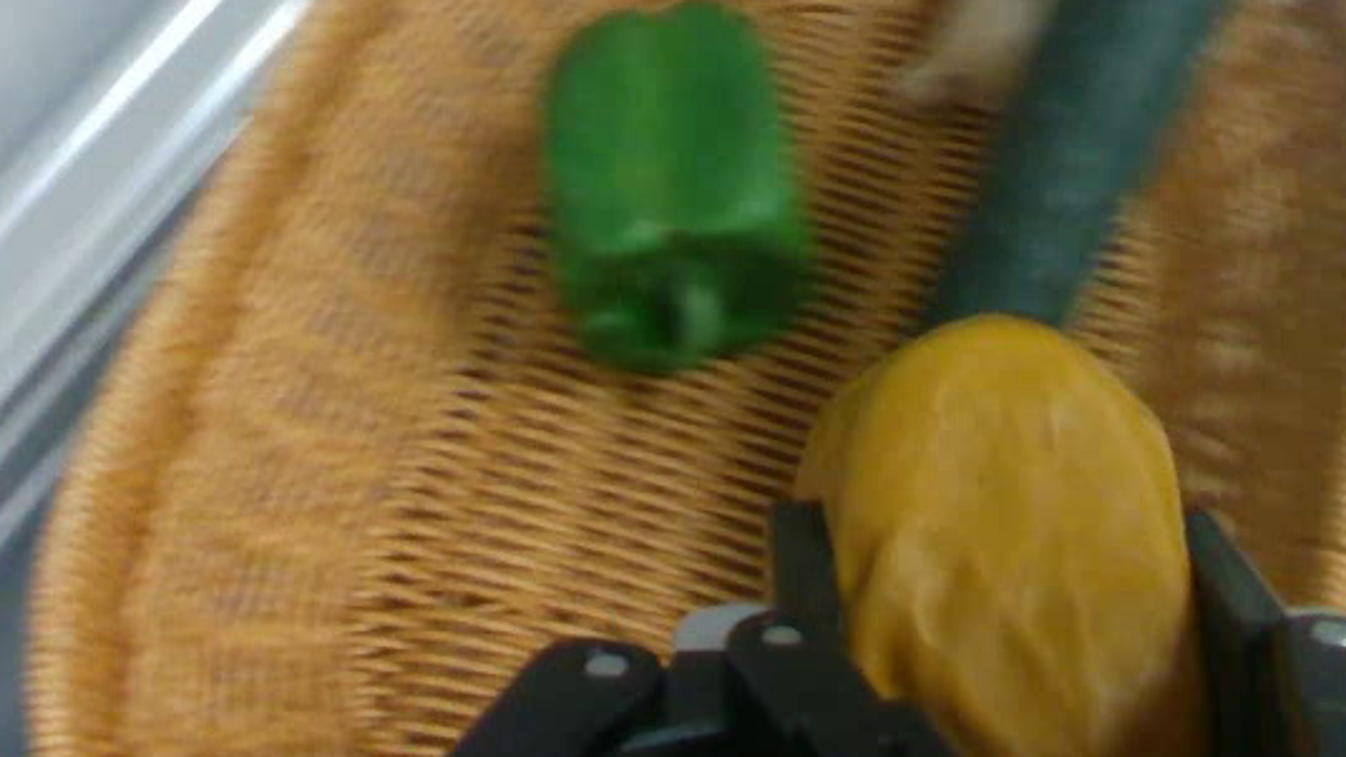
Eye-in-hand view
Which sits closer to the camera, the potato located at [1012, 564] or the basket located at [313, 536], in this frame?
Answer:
the potato
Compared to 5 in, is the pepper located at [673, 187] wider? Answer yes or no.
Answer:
no
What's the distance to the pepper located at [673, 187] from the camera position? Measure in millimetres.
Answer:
354 mm
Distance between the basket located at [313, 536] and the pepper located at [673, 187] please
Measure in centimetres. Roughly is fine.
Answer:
13 cm
